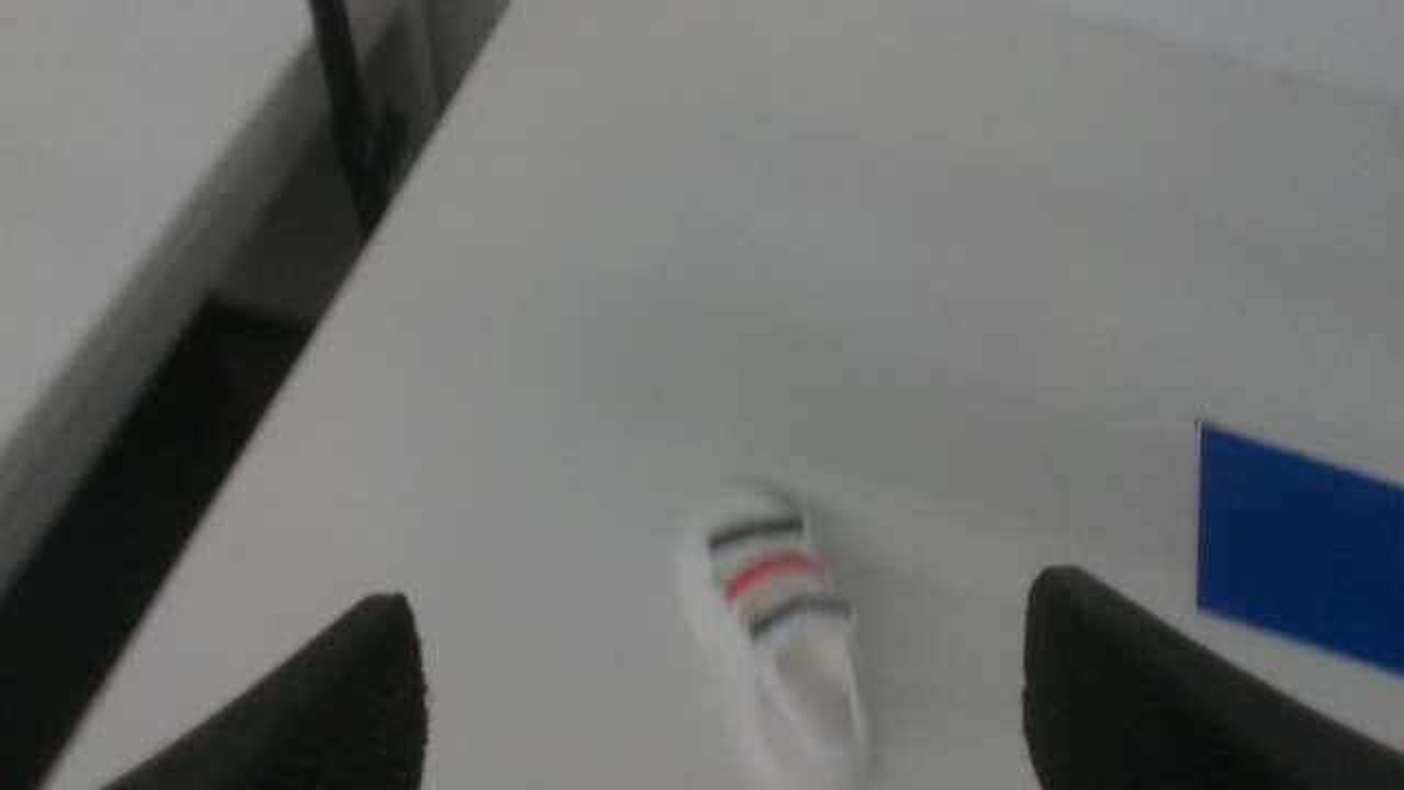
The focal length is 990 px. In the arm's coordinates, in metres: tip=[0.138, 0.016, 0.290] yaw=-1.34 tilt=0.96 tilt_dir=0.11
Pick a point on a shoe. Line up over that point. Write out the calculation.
Shoe: pixel (779, 628)
Spot straight below the gripper: below the image
Gap right in the image: about 0.055 m
Gap up in the image: about 0.082 m
Image right, in the arm's axes = (cos(yaw), sin(yaw)) = (cos(-1.34), sin(-1.34)) = (0.229, -0.973)
Image up, in the arm's axes = (-sin(yaw), cos(yaw)) = (0.973, 0.229)
Move = gap right * image right + gap up * image up = 0.055 * (0.229, -0.973) + 0.082 * (0.973, 0.229) = (0.092, -0.035) m
Target = tip + move = (0.138, 0.016) + (0.092, -0.035) = (0.230, -0.019) m
Distance to move = sqrt(0.092^2 + (-0.035)^2) = 0.098 m
Lined up before the move (within 0.02 m)? 0.098 >= 0.02, so no
